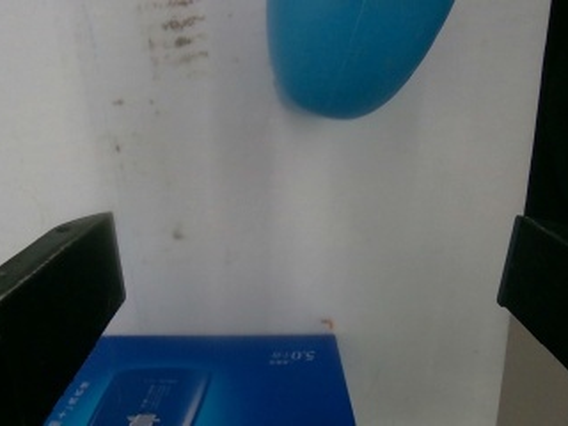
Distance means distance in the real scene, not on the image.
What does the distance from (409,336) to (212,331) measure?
0.520 ft

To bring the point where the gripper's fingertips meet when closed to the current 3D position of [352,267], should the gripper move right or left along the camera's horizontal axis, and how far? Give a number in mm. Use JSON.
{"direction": "right", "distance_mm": 46}

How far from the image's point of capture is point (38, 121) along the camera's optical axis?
0.264 m

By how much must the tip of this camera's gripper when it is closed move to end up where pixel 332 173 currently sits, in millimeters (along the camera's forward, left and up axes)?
(163, -29, 36)

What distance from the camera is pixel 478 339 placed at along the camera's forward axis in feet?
1.030

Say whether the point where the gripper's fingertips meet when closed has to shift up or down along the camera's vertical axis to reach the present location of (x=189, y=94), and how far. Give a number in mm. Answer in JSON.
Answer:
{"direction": "up", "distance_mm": 88}

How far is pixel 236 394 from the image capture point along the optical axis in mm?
245

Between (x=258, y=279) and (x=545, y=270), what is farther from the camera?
(x=258, y=279)

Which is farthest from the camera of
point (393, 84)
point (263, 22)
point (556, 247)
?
point (263, 22)

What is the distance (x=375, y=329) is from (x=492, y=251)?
0.107m

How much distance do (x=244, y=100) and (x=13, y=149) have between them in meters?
0.170

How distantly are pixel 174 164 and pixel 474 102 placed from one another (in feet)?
0.695

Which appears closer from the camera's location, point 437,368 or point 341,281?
point 341,281

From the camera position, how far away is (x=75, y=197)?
0.914 feet

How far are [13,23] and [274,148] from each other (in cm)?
19.1

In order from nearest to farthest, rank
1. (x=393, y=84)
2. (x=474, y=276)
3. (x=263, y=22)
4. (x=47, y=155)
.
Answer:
(x=393, y=84) → (x=263, y=22) → (x=47, y=155) → (x=474, y=276)

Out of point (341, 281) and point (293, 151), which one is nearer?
point (293, 151)

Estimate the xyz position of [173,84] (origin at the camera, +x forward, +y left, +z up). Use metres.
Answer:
(0.259, 0.076, 0.087)

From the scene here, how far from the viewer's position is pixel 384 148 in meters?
0.272

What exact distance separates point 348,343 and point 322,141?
0.536ft

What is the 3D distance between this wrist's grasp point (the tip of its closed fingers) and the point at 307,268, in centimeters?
18.6

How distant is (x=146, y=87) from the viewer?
10.21 inches

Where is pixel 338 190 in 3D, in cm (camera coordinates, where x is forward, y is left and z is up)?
(28.0, -3.9, 1.6)

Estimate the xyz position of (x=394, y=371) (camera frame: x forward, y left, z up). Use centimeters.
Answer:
(32.1, -9.1, -13.2)

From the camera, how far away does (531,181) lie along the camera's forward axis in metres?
0.297

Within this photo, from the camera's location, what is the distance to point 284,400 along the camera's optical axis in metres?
0.240

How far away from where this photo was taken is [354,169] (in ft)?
0.905
